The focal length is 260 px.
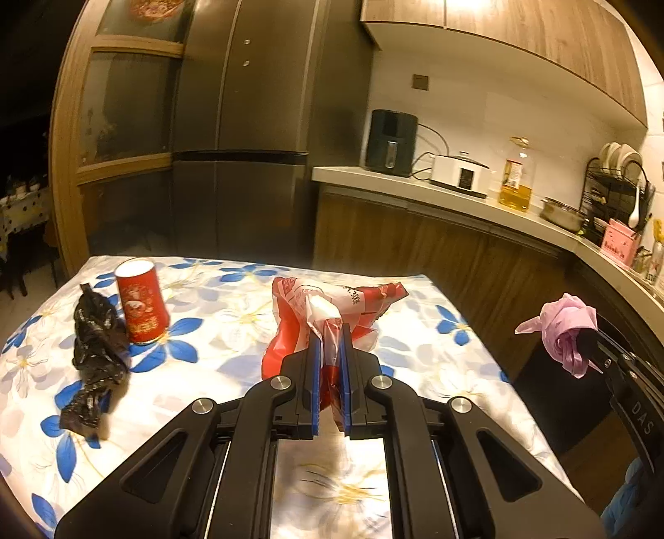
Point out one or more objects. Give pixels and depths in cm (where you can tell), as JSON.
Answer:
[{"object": "grey fridge", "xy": [249, 125], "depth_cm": 75.0}, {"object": "red can", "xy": [141, 305], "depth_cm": 22.5}, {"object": "flowered table", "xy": [208, 373], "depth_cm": 22.4}, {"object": "crumpled black bag", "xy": [98, 353]}]

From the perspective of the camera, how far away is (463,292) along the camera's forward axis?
2.734 ft

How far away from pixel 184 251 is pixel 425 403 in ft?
4.316

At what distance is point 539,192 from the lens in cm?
98.7

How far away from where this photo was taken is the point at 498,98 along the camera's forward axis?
2.920 feet

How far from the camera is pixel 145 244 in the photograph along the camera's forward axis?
41.73 inches

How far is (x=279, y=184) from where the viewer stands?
2.630 feet

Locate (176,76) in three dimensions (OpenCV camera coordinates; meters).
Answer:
(-0.760, -0.967, 0.813)

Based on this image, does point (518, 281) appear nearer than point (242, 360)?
No

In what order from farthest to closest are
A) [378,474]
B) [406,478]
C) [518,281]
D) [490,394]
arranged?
[518,281] → [490,394] → [378,474] → [406,478]

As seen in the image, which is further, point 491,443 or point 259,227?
point 259,227

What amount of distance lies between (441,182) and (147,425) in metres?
1.131

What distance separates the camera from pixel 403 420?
0.061 m

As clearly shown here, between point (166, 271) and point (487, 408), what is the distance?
1.720ft

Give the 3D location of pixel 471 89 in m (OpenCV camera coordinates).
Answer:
(0.737, -0.955, 0.933)

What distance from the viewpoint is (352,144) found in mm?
1136

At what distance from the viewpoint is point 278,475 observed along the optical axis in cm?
14.7

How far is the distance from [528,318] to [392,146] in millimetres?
894
